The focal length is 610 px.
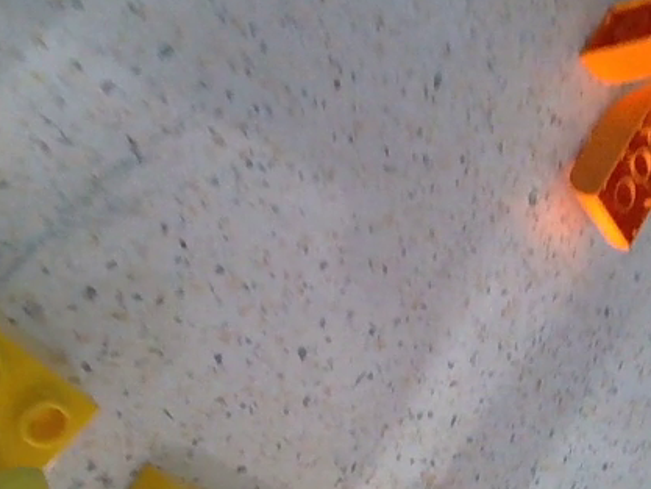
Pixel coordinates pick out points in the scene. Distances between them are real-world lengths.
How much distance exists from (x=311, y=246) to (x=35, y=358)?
0.093 m

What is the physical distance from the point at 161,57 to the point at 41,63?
0.030m

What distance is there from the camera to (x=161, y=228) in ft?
0.553

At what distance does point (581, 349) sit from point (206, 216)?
179 mm

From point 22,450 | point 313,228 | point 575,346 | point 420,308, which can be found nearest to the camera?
point 22,450

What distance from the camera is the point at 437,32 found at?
8.42 inches

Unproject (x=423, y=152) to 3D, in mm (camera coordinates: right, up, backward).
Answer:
(34, 32, -213)

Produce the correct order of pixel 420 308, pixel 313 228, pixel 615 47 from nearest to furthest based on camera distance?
pixel 313 228
pixel 420 308
pixel 615 47

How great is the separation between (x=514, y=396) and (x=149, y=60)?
0.183 m

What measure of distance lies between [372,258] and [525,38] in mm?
108

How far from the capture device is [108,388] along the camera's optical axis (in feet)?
0.535

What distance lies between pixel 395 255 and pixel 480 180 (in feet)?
0.154

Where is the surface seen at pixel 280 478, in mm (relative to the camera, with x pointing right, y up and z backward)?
(-14, -75, -190)

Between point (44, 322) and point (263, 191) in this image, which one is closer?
point (44, 322)

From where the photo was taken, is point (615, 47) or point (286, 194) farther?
point (615, 47)

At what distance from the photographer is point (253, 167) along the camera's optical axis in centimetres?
18.2

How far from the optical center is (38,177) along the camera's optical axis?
0.153m

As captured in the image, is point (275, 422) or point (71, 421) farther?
point (275, 422)

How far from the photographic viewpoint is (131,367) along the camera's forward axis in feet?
0.545

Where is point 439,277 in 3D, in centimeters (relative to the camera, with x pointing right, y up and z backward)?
(4.1, -1.2, -22.0)

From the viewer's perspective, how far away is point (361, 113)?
0.199 metres

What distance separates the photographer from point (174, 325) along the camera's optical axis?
17.1cm

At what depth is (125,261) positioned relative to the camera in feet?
0.539
